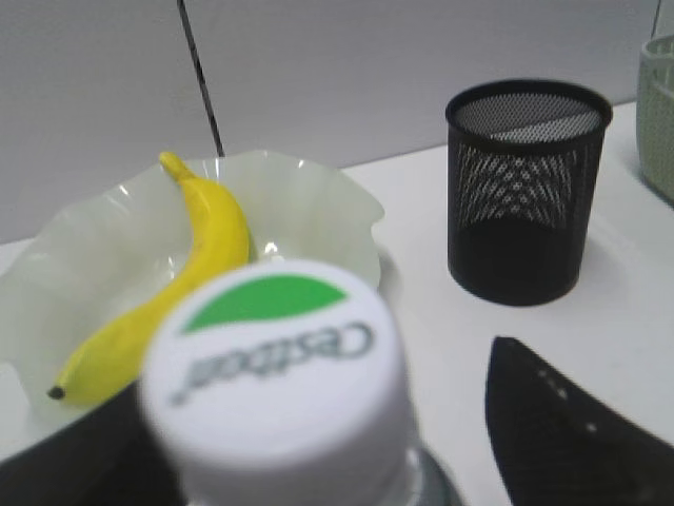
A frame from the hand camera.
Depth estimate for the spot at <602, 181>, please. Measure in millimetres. Around 395mm.
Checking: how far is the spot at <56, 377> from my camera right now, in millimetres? Around 248mm.
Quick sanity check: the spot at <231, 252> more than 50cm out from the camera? No.
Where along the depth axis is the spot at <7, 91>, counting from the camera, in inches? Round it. Around 14in.
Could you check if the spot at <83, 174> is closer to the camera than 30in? Yes.
